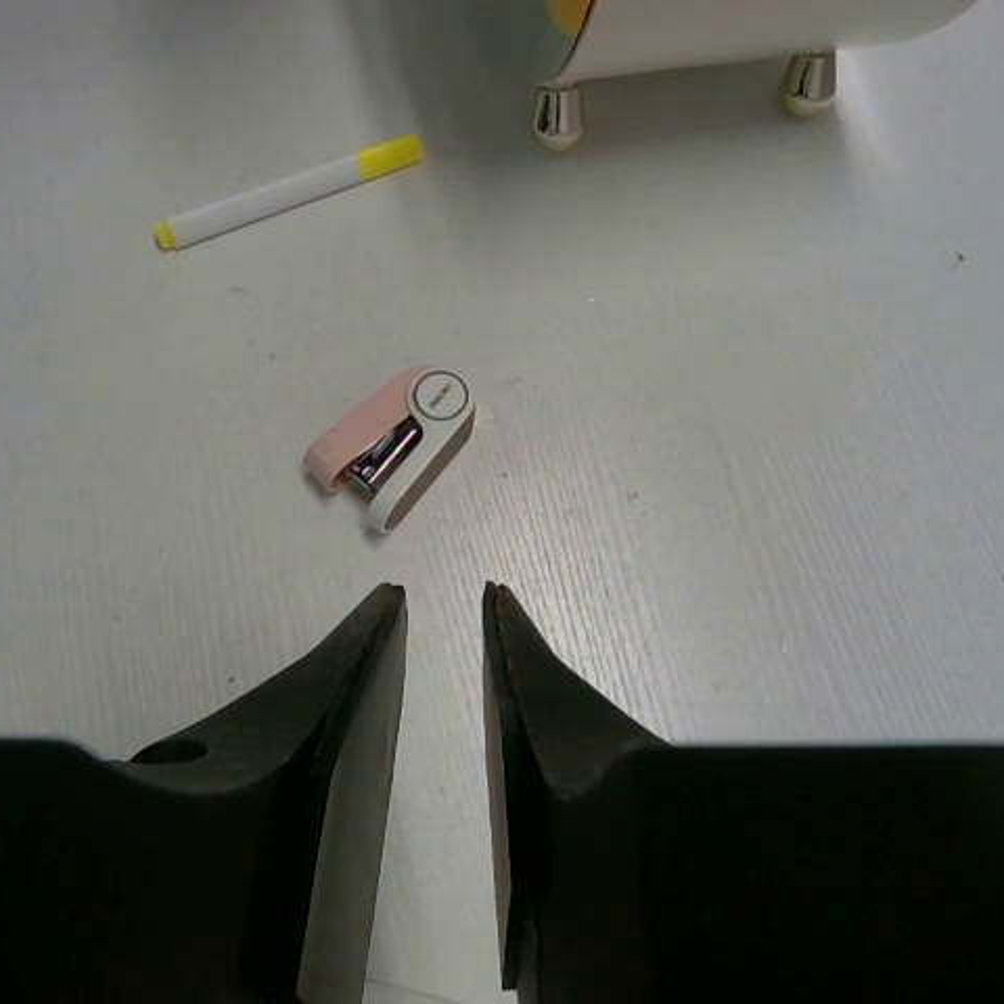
1. Please check if the pink stapler at [390, 448]'s width goes beyond 9 cm.
[A] Yes
[B] No
[B] No
2. real length of the pink stapler at [390, 448]?
[A] 10.9 cm
[B] 1.7 cm
[C] 5.9 cm
[D] 3.1 cm
[C] 5.9 cm
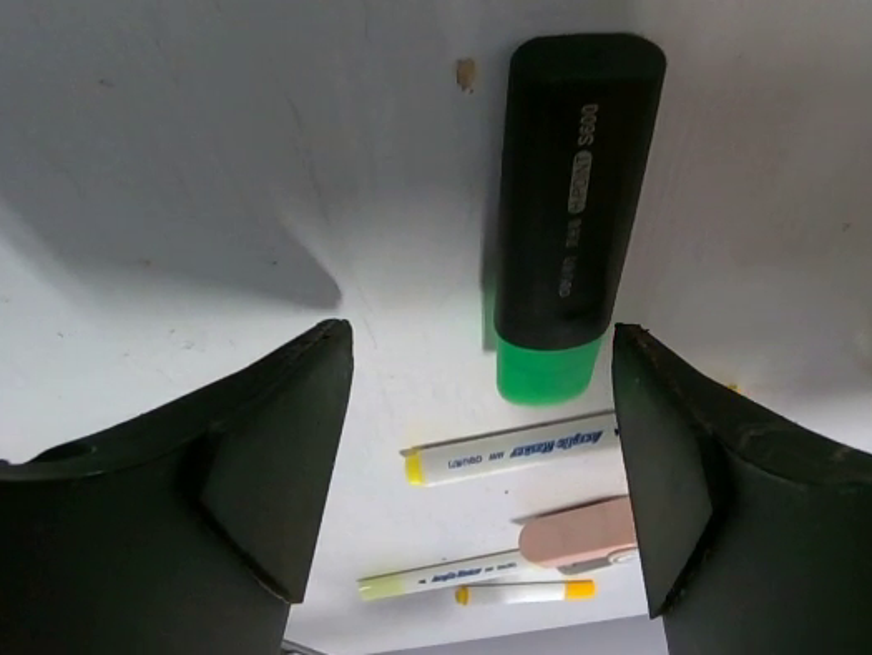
3. Please check if the green-ended highlighter at [583, 90]'s width goes beyond 3.7 cm.
[A] Yes
[B] No
[B] No
